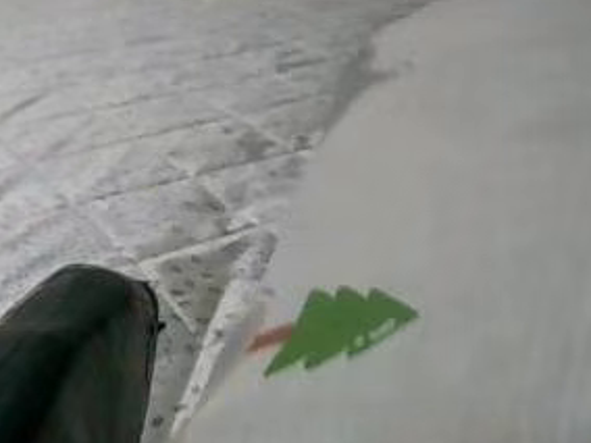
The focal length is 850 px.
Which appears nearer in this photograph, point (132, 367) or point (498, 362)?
point (132, 367)

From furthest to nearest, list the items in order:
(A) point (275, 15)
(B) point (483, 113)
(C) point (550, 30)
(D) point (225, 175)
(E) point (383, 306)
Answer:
(A) point (275, 15) > (D) point (225, 175) > (C) point (550, 30) > (B) point (483, 113) > (E) point (383, 306)

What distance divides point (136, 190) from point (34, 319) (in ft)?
1.91

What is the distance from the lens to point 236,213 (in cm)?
61.9

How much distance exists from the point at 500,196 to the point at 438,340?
6.8 centimetres

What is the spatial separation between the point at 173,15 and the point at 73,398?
1.09 meters

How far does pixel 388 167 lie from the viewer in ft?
1.05

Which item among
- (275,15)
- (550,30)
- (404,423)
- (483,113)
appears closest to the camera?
(404,423)

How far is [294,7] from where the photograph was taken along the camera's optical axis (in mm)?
1125

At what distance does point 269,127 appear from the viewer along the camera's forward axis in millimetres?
760

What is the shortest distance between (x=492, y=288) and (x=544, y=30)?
0.21 m

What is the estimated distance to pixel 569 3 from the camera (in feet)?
1.47

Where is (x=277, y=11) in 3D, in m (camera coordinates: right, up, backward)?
(-0.021, 0.274, -1.117)

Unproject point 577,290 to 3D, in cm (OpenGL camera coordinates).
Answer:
(8.0, -1.9, -23.5)

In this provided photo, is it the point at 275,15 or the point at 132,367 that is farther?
the point at 275,15

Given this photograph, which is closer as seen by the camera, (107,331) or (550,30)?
(107,331)

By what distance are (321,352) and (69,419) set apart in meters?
0.18

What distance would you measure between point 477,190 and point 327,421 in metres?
0.11

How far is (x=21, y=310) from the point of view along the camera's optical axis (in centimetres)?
8.5

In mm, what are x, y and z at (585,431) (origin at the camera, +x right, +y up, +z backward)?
(71, -51, -201)

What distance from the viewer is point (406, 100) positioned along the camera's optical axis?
0.37 metres

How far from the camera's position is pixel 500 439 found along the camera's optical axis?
207 millimetres

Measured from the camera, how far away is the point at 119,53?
3.189 feet
